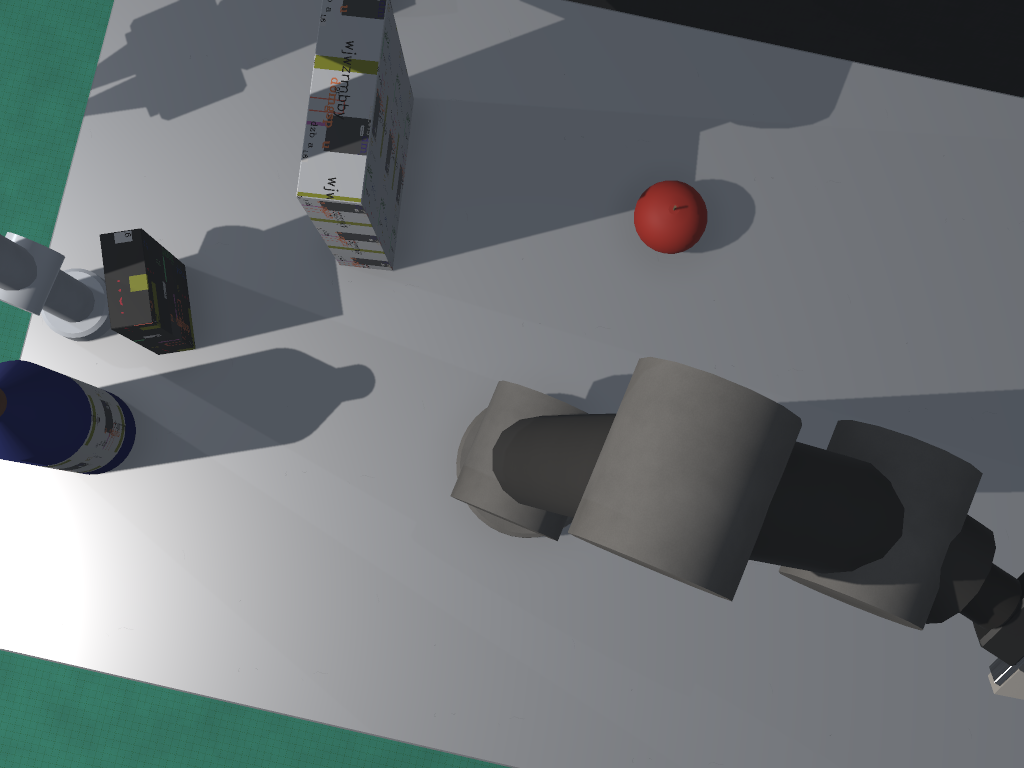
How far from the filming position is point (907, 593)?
0.999 meters

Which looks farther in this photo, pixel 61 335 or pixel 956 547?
pixel 61 335

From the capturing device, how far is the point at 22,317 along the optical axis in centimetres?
243.8

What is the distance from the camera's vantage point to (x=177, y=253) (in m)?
1.519

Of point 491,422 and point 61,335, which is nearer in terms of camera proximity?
point 491,422

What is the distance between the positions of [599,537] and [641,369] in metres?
0.110

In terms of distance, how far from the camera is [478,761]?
2.351m

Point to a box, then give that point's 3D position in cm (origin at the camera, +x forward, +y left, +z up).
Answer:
[146,292], at (133.5, 33.4, 8.4)

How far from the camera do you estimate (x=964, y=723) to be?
145.9 centimetres

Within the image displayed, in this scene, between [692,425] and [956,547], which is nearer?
[692,425]

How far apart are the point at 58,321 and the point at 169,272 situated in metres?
0.137

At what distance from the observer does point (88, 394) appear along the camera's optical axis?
1356 millimetres

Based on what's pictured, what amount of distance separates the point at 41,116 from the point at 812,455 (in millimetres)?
1889

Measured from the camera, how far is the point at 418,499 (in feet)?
4.882

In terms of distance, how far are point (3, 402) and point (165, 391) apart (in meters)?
0.312

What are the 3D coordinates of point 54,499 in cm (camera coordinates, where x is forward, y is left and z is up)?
(149.1, 46.7, -11.8)

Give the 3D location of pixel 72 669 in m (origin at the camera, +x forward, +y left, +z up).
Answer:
(2.372, 0.714, -0.464)

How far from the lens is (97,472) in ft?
4.843
